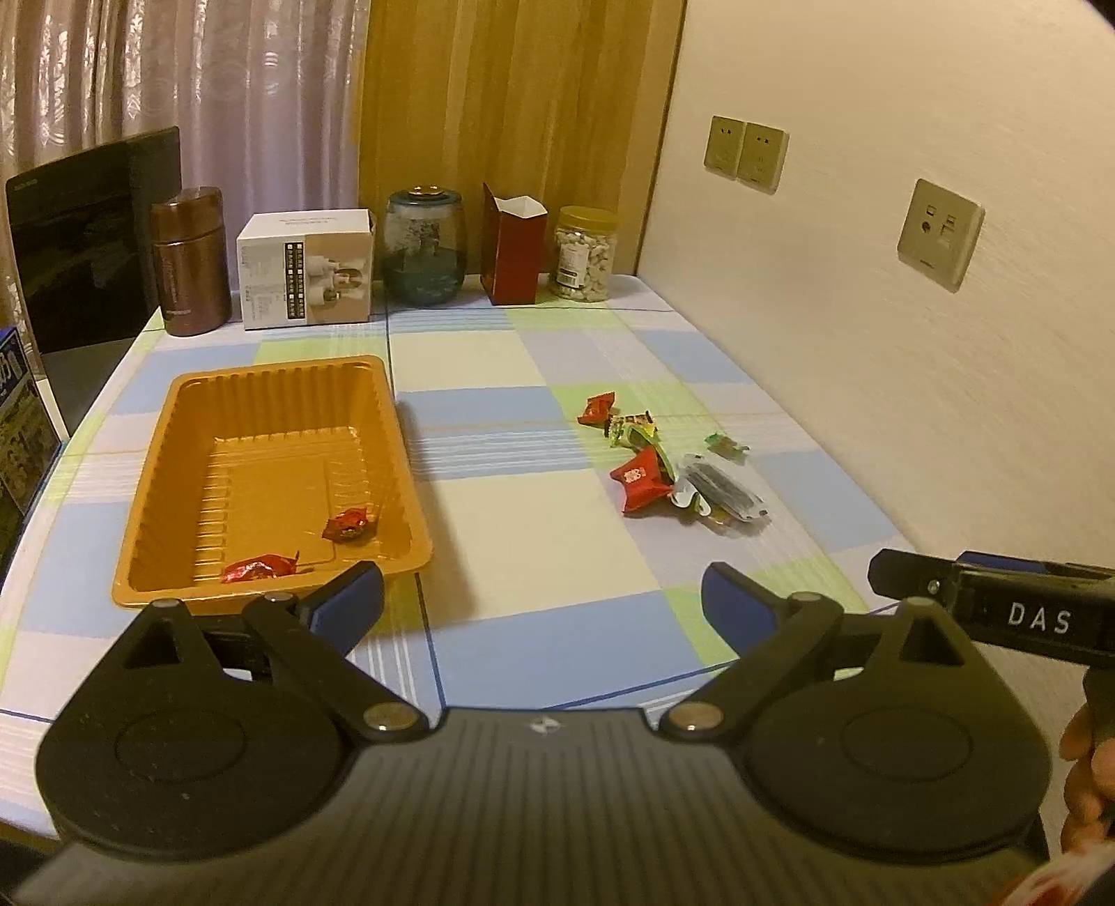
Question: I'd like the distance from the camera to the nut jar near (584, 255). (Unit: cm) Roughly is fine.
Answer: 77 cm

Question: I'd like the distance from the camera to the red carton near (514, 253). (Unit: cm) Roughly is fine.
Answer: 72 cm

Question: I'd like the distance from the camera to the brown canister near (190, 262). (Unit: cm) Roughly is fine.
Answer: 56 cm

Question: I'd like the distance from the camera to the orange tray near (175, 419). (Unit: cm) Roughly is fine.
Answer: 37 cm

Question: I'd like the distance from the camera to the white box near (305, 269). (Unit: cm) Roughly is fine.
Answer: 61 cm

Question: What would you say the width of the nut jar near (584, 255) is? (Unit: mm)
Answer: 90 mm

